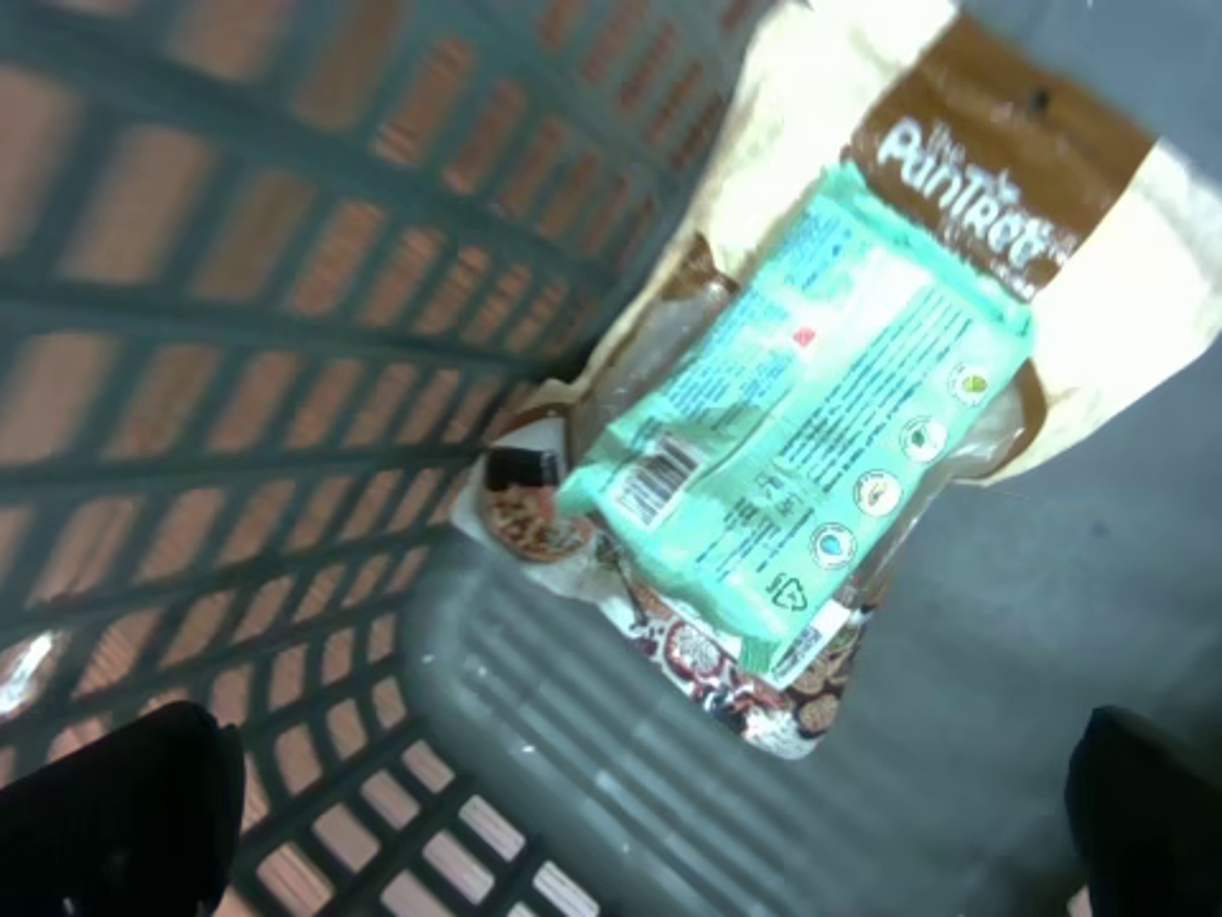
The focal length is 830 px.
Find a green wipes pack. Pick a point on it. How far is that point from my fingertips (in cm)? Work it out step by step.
Where the fingertips would meet: pixel (615, 753), depth: about 9.5 cm
Green wipes pack: pixel (749, 480), depth: about 22.8 cm
Ahead = object depth - fingertip depth = 22.8 - 9.5 = 13.3 cm
Right of the fingertips: about 3.6 cm
Down from the fingertips: about -2.8 cm
Distance = sqrt(ahead^2 + right^2 + down^2) = sqrt(13.3^2 + 3.6^2 + (-2.8)^2) = 14.1 cm
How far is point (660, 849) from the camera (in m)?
0.306
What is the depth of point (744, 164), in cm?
24.6
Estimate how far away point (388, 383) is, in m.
0.214
